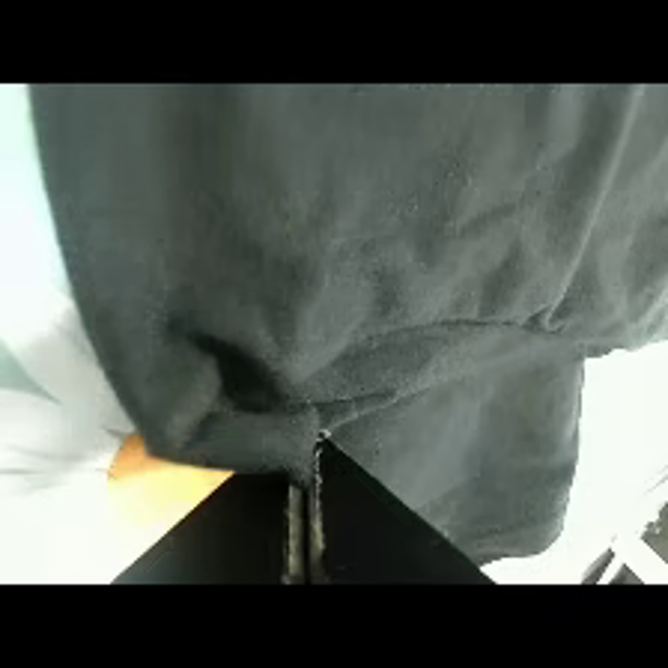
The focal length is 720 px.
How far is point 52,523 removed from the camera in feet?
0.454

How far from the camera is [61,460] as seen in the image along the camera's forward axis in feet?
0.429

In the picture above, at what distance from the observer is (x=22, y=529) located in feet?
0.442

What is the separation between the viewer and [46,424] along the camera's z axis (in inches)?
4.89
